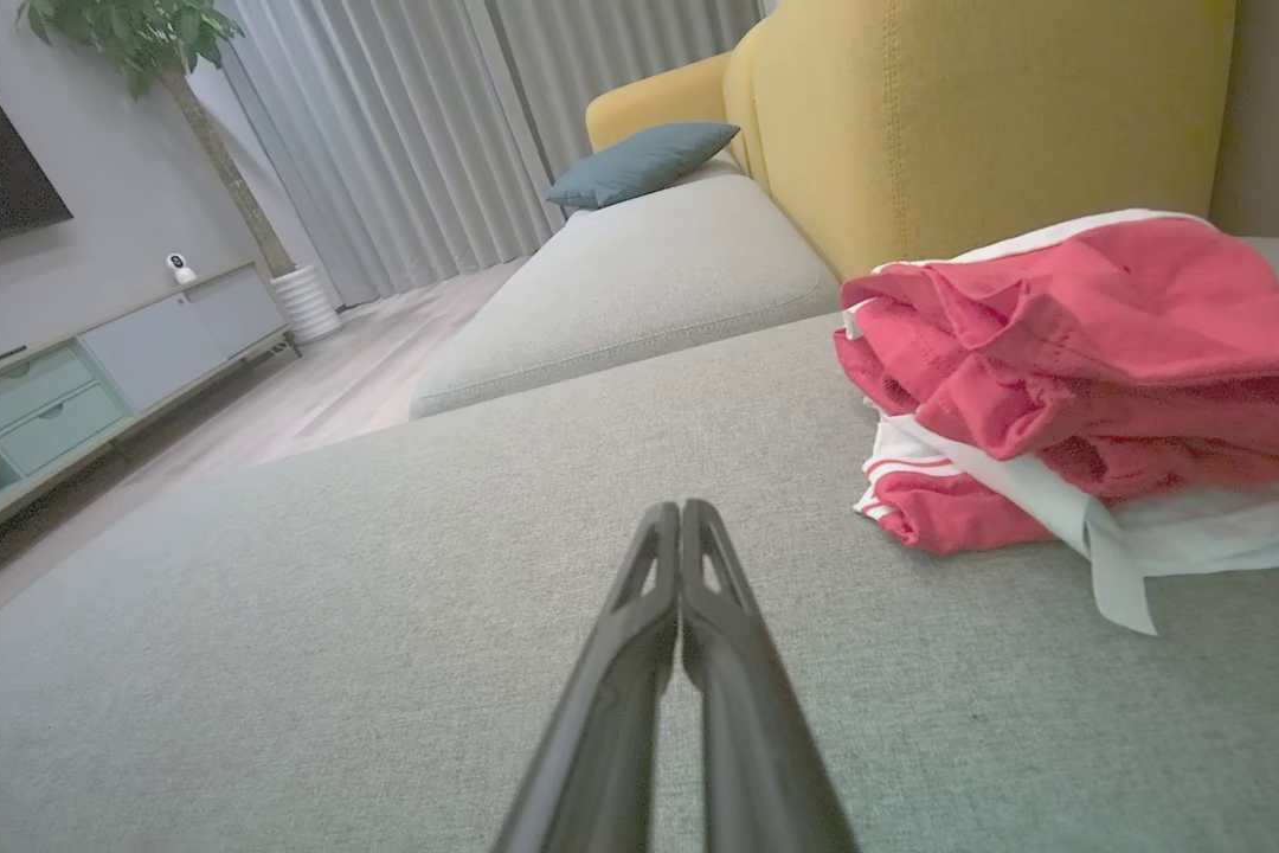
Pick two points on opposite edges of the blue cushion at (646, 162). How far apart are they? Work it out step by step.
True size: about 54.5 cm
Edges: (560, 204), (725, 124)
Size in the image = sqrt((725 - 560)^2 + (204 - 124)^2) = 183 px
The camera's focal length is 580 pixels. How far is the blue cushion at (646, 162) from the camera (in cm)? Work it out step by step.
Depth = focal length * true size / size in the image = 580 * 54.5 / 183 = 172.7 cm
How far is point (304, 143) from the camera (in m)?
3.454
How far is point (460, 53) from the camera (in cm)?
320.8
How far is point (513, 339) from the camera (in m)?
0.720
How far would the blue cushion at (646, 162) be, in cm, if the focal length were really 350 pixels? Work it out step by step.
Depth = focal length * true size / size in the image = 350 * 54.5 / 183 = 104.2 cm
